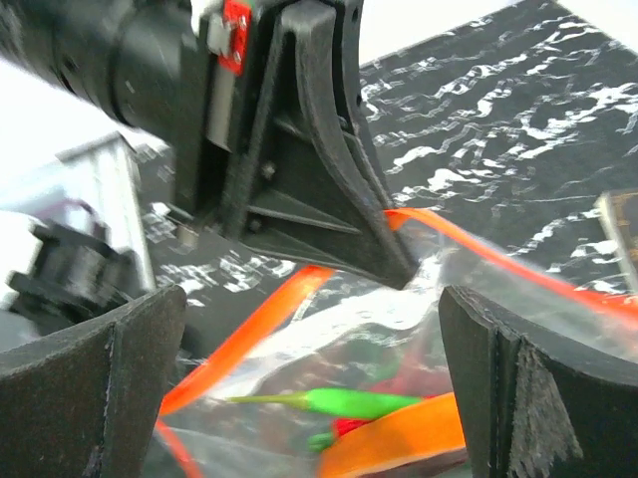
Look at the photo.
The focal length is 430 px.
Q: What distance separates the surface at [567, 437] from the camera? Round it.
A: Depth: 0.07 m.
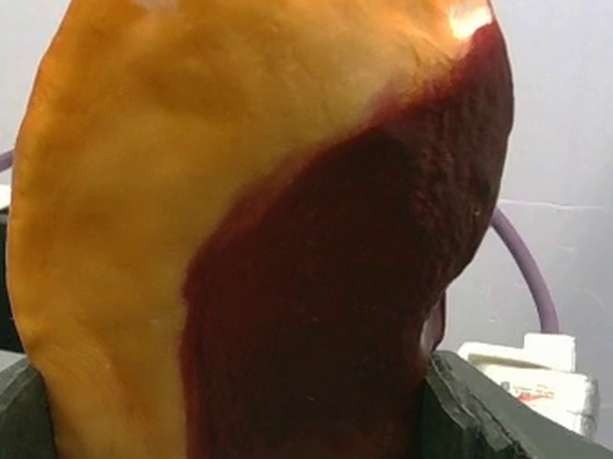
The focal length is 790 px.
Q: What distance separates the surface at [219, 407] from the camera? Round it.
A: Depth: 0.11 m.
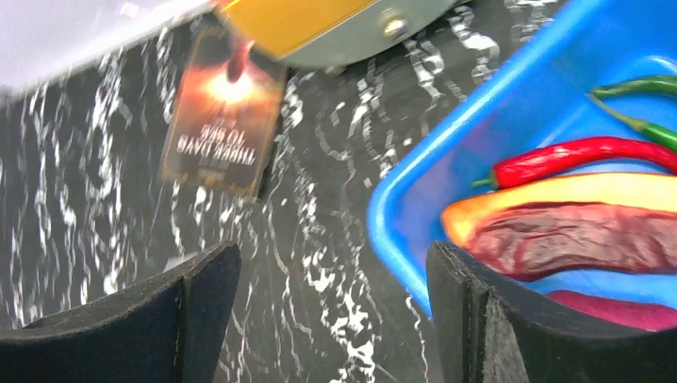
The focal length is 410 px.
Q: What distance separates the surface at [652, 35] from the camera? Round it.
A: Depth: 0.32 m.
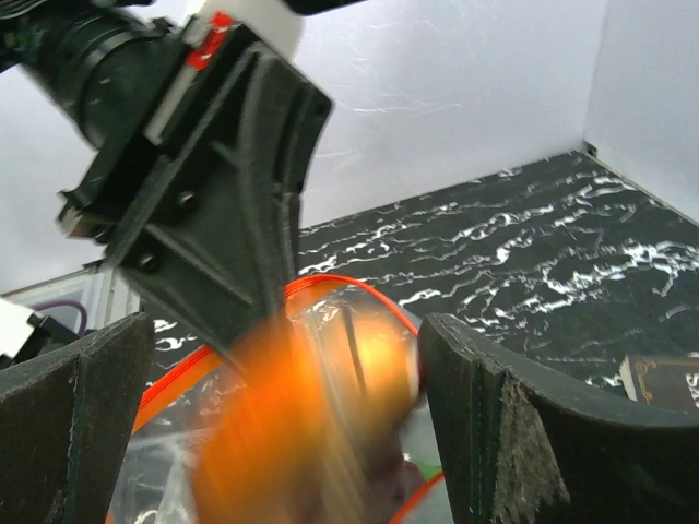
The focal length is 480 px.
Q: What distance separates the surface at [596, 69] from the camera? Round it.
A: Depth: 0.74 m.
